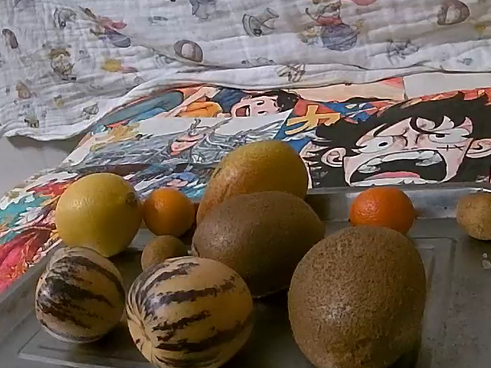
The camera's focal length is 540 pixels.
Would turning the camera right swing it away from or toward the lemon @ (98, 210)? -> away from
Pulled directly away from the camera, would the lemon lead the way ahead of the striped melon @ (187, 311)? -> yes
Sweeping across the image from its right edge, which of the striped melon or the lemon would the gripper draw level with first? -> the striped melon
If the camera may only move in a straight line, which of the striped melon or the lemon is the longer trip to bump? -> the lemon
